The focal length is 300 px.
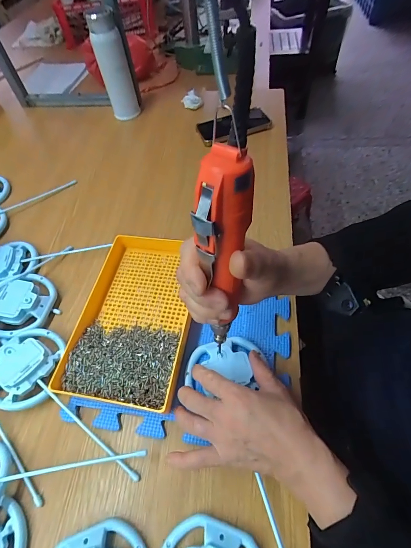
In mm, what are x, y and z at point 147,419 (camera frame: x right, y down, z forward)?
(-71, 176, 359)

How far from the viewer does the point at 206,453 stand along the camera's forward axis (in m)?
0.297

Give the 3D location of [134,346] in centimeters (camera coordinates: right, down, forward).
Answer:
(-9.0, 9.2, 37.7)

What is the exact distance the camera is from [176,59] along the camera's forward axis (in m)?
1.057

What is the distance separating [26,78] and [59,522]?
136.1cm

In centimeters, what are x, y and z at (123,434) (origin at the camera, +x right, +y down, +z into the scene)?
(-10.0, 19.4, 36.1)

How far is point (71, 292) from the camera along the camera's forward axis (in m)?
0.485

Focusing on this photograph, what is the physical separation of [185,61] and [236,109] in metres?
1.098

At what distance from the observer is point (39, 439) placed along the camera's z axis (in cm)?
36.8

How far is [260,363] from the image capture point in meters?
0.350

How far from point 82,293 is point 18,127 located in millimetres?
713

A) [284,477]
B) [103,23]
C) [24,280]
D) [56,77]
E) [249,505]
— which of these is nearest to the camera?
[284,477]

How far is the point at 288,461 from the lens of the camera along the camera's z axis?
270 millimetres

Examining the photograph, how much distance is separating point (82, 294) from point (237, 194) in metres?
0.370

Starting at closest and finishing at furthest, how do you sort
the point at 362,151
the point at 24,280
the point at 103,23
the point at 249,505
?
the point at 249,505
the point at 24,280
the point at 103,23
the point at 362,151

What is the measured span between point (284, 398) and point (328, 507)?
0.090 m

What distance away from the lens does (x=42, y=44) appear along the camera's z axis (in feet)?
4.283

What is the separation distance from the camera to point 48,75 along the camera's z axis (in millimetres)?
1078

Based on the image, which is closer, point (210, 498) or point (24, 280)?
point (210, 498)

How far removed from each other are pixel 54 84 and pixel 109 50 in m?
0.587

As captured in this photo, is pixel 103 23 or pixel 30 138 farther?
pixel 30 138

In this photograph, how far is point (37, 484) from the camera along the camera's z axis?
0.334 meters

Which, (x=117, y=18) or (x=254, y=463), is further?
(x=117, y=18)
